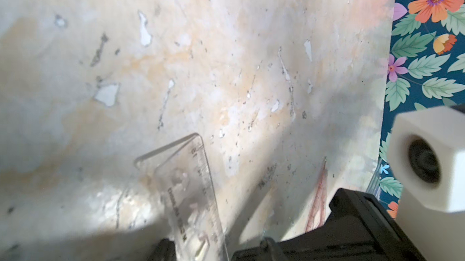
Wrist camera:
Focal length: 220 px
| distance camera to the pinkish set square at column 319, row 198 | 24.7 cm |
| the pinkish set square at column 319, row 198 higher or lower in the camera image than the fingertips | higher |
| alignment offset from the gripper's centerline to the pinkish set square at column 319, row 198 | 11.1 cm to the right / 9.4 cm down |
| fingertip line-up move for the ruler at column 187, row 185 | 1.5 cm to the left / 1.8 cm up |
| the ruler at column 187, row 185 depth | 10.2 cm |
